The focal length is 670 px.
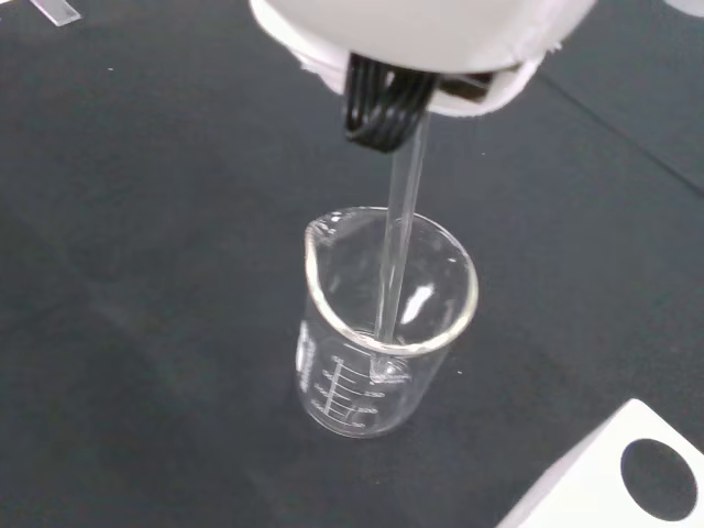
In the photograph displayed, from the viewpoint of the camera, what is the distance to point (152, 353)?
1.095 feet

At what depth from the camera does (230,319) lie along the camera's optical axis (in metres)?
0.35

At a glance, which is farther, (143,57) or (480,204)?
(143,57)

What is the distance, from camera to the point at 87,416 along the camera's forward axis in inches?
12.25

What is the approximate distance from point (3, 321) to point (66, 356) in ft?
0.12

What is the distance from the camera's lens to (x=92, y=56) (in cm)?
45.1

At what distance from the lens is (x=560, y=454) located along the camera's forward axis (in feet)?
1.10

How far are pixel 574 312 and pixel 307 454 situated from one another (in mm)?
175

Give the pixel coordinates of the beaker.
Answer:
[354,387]

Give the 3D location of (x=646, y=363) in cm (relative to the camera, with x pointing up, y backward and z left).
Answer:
(-5.4, -37.3, -16.0)

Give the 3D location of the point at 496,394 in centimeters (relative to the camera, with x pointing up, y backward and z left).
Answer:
(-6.7, -34.8, -7.3)

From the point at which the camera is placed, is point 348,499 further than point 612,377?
No

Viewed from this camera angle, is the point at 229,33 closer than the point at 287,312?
No

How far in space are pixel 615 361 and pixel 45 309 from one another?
0.986 ft

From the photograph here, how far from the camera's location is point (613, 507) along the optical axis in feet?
0.77

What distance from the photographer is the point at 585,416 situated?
0.35 metres

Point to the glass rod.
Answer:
[399,226]

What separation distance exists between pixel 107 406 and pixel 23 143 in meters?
0.18

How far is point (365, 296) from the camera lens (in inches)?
12.52
